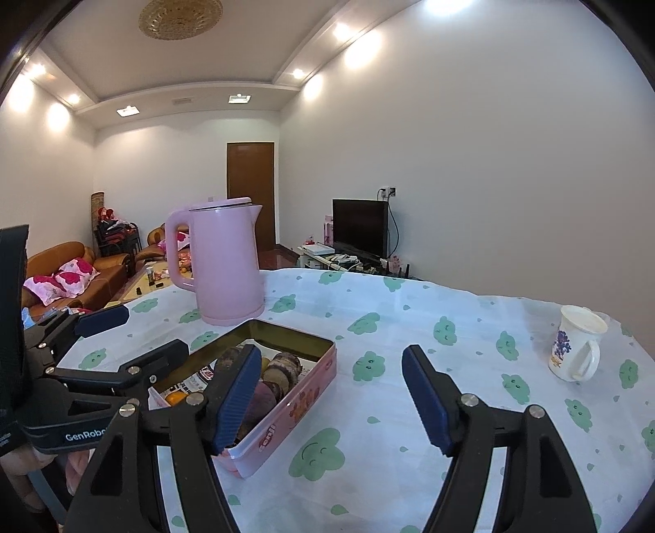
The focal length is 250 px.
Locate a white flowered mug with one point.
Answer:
(575, 349)

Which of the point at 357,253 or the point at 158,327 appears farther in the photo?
the point at 357,253

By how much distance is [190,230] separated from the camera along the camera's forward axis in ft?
1.345

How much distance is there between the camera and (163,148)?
122.58 inches

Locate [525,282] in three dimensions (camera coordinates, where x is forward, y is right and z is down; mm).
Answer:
(1045, 1029, -1)

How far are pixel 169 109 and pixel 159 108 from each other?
192 mm

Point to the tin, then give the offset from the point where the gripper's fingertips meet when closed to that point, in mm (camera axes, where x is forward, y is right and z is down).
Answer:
[286,414], offset (89, -44, 92)

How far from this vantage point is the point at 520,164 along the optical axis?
3.048 feet

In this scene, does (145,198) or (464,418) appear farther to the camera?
(145,198)

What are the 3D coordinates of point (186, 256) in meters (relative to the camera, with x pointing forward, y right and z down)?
(2.103, -1.381, -0.248)

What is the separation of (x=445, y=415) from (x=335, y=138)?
9.350 ft

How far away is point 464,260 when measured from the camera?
1397 mm

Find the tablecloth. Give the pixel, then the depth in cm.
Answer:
[409, 328], 42.6 cm

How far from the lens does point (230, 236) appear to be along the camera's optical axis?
410 mm

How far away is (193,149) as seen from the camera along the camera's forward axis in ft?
11.091

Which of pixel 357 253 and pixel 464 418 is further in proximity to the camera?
pixel 357 253

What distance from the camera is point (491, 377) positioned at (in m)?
0.285

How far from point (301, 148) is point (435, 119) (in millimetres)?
2311

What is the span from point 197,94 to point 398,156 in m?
3.256

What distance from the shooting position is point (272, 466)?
0.183 m
